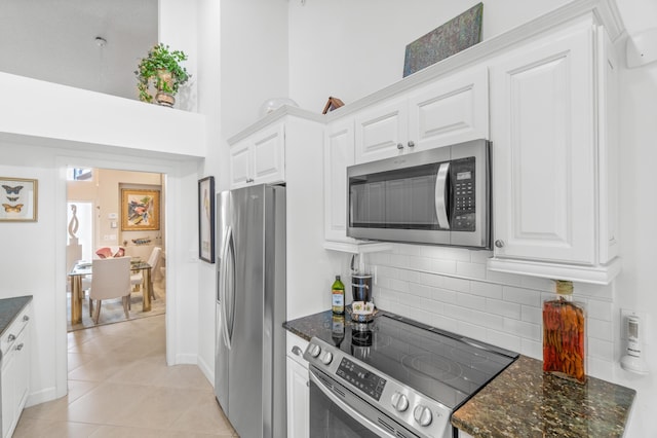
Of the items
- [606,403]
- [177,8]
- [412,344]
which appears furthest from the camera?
[177,8]

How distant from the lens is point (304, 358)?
1677 mm

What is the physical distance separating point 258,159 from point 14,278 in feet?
7.69

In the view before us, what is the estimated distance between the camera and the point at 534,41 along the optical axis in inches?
45.4

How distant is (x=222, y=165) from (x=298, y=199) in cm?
118

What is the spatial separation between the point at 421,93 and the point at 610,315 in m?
1.23

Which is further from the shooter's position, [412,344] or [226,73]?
[226,73]

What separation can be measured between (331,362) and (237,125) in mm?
2276

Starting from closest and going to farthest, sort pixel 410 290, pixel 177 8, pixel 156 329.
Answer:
1. pixel 410 290
2. pixel 177 8
3. pixel 156 329

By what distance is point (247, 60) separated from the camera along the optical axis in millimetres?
2973

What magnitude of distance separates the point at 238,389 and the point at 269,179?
4.85ft

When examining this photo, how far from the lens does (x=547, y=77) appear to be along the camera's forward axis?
1.11 meters

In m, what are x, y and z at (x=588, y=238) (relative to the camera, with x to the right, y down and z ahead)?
(0.86, 0.06, 1.02)

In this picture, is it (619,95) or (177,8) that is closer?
(619,95)

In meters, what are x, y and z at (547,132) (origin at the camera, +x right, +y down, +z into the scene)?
(0.78, -0.31, 1.11)

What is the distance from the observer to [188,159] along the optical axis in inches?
132

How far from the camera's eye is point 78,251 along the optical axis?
5.83 metres

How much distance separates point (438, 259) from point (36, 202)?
332 cm

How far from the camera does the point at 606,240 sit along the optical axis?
101 centimetres

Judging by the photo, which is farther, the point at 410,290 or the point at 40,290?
the point at 40,290

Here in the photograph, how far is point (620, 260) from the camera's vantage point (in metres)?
1.20

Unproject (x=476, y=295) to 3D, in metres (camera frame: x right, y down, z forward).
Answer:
(0.79, 0.41, 1.65)

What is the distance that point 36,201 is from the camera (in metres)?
2.68
